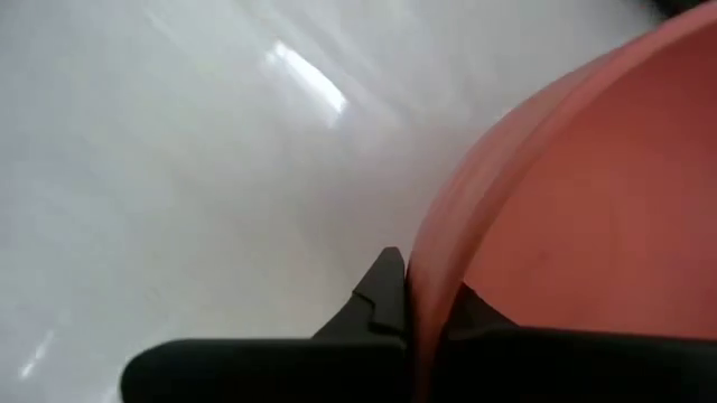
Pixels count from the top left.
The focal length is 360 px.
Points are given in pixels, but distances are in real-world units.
<question>Find the distance between the spot at pixel (268, 331) and the spot at pixel (287, 315).</question>
<answer>1.5 centimeters</answer>
<question>What's the distance to the spot at pixel (504, 82) from the camera position?</question>
<answer>20.7 centimeters</answer>
<question>What is the distance between the camera and the spot at pixel (287, 315)?</question>
<answer>20.5 centimeters</answer>
